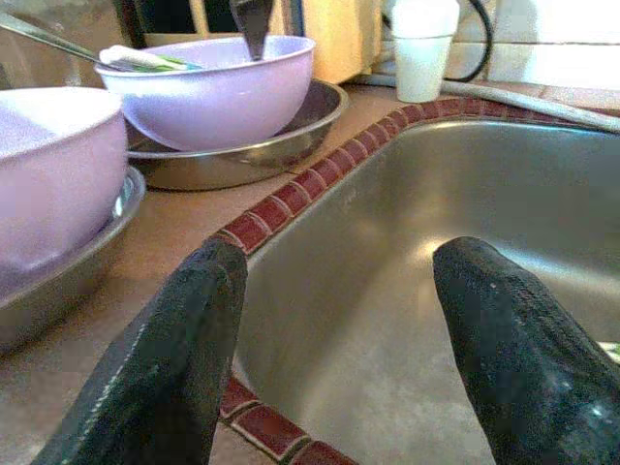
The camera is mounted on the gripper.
depth of pixel (x=306, y=186)
I need it in inches.
9.4 in
I'm trying to tell which is farther from the camera, pixel (x=246, y=206) or pixel (x=463, y=276).
pixel (x=246, y=206)
Between pixel (x=410, y=400) and pixel (x=269, y=105), what's closest to the camera?
pixel (x=269, y=105)
